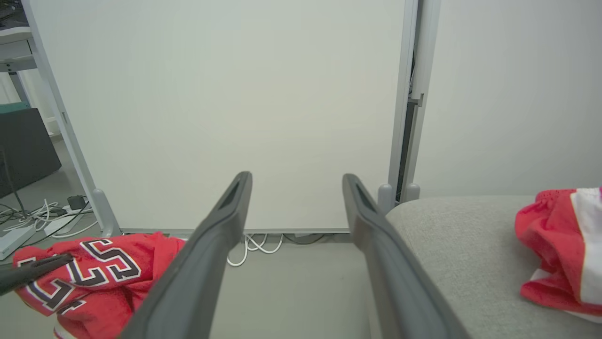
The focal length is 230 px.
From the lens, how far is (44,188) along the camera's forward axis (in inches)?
56.60

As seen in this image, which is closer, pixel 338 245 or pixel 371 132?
pixel 371 132

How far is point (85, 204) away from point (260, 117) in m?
1.148

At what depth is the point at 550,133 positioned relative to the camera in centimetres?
59.1

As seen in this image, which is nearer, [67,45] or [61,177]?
[67,45]

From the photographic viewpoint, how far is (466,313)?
0.224 metres

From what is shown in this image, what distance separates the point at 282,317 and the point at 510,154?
2.534 feet

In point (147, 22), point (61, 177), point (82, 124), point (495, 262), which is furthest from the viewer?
point (61, 177)

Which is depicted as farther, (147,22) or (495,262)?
(147,22)

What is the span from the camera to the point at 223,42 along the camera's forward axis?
0.571m

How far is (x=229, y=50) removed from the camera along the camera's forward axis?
57.8 centimetres

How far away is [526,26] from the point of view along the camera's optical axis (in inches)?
19.55

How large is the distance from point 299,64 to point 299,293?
62.6 cm

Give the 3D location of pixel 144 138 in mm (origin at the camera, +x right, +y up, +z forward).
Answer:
(-470, 94, 693)

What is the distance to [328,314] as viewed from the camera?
0.595 metres

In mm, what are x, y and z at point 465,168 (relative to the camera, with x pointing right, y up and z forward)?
(489, 2, 662)

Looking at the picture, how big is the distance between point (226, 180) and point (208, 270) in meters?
0.694

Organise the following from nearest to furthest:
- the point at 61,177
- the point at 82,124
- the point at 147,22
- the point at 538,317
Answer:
the point at 538,317 → the point at 147,22 → the point at 82,124 → the point at 61,177

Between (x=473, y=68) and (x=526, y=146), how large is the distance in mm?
281

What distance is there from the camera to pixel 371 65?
570 mm

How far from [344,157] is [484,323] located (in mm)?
501

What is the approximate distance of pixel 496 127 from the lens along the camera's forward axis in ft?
1.977

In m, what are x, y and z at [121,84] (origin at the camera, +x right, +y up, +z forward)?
(-0.497, 0.236, 0.631)
